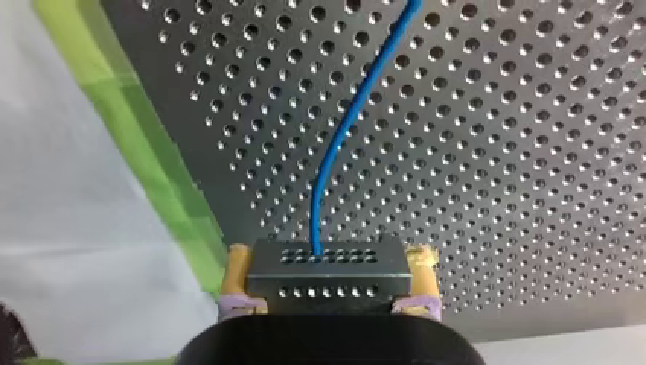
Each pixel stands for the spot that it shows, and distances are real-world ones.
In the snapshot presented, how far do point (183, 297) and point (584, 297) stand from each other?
378 mm

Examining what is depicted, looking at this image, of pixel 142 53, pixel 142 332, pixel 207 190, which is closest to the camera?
pixel 142 53

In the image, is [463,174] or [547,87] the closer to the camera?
[547,87]

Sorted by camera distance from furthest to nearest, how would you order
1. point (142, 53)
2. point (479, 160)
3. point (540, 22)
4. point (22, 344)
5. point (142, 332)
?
point (22, 344) → point (142, 332) → point (479, 160) → point (142, 53) → point (540, 22)

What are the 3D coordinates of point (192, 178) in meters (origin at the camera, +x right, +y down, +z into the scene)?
(-0.098, -0.012, 0.342)

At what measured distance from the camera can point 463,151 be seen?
316 mm

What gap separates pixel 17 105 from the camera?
30.9 centimetres

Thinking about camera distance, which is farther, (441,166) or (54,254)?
(54,254)

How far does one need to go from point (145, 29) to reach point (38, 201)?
0.644ft

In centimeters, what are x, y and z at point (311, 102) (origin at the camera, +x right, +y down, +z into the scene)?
(-0.9, -6.0, 29.4)

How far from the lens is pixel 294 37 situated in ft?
0.87

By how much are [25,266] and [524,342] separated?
0.51m

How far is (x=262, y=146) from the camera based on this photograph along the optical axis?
12.59 inches

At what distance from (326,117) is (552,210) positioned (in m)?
0.19

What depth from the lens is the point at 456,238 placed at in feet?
1.24

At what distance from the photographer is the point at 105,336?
51.2 cm

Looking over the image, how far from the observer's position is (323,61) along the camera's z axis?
0.901ft

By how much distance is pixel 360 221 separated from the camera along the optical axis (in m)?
0.37

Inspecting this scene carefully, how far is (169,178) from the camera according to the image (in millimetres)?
342

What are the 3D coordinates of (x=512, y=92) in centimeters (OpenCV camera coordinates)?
(11.7, -6.5, 28.8)

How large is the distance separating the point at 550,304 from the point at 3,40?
48.1 centimetres

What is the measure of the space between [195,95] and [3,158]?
168 millimetres

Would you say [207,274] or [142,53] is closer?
[142,53]
